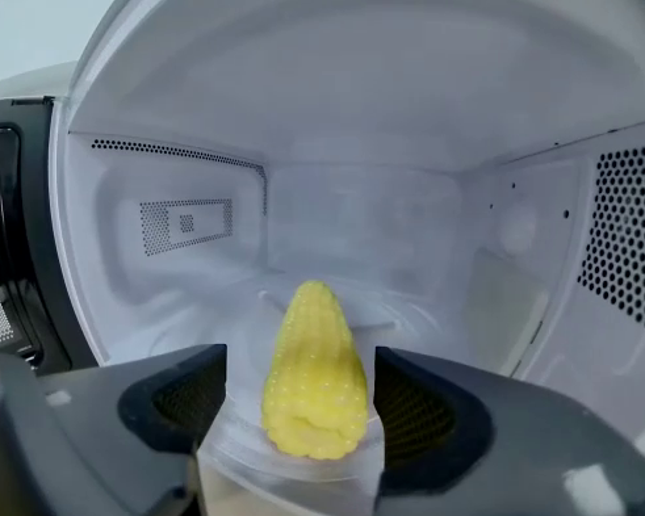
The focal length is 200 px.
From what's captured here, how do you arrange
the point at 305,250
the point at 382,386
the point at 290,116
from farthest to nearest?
the point at 305,250 > the point at 290,116 > the point at 382,386

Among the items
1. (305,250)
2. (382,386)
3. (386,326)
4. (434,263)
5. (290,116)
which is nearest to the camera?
(382,386)

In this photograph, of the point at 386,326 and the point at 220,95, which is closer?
the point at 220,95

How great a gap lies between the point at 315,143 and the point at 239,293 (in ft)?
0.719

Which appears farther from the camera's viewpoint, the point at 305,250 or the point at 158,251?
the point at 305,250

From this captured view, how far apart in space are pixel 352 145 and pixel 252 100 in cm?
12.8

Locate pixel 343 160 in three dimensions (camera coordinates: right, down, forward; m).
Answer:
(0.030, -0.128, 0.246)

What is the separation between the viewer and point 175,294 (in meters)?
0.186

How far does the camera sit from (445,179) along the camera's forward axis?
0.211 meters

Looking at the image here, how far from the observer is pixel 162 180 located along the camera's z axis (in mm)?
153

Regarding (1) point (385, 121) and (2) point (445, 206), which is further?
(2) point (445, 206)

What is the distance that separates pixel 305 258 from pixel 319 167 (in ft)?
0.468

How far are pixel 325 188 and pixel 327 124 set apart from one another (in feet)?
0.343

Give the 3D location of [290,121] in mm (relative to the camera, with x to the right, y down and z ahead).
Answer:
(-29, -138, 175)

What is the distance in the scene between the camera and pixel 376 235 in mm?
274

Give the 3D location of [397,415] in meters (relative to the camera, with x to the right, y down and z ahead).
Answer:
(0.031, 0.063, 0.066)

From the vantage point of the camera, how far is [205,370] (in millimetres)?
63

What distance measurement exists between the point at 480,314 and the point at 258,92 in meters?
0.283

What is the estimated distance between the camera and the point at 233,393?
0.113 meters

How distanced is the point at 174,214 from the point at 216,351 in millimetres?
185

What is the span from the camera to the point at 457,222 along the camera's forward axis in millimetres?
216

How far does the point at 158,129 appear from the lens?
11.7 cm

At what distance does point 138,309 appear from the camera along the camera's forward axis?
0.140m
